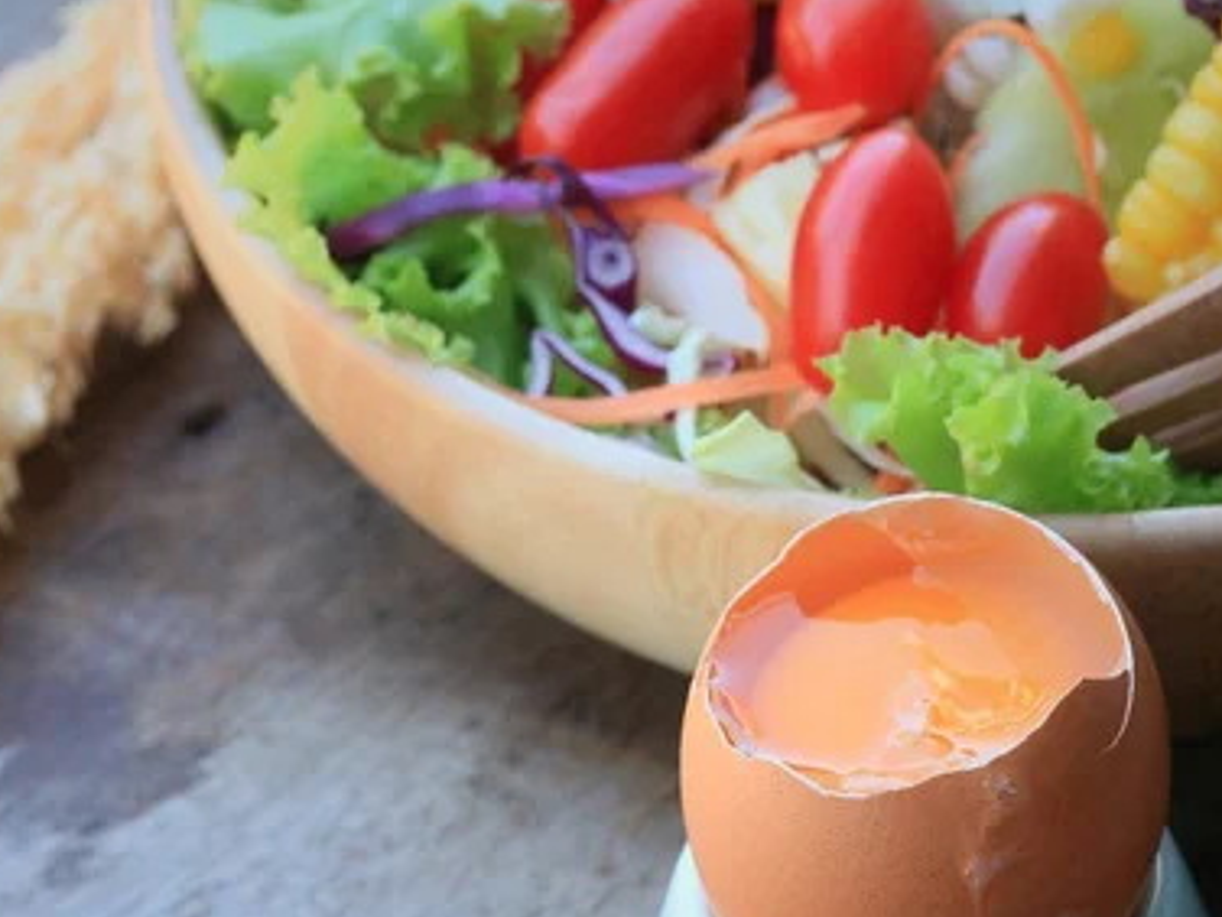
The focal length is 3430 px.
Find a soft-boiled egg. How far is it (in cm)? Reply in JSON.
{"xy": [924, 769], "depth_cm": 32.1}
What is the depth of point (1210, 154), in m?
0.392
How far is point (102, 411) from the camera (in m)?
0.484
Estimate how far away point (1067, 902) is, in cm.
32.4
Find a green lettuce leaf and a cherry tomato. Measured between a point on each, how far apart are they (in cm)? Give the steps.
Green lettuce leaf: at (1009, 430), depth ≈ 36.2 cm
Cherry tomato: at (872, 245), depth ≈ 41.1 cm
Difference across the image ≈ 2.7 cm
Depth difference = 41.1 - 36.2 = 4.9 cm
Total distance = sqrt(difference across the image^2 + depth difference^2) = sqrt(2.7^2 + 4.9^2) = 5.6 cm
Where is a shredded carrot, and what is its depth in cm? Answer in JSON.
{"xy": [667, 398], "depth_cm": 40.8}
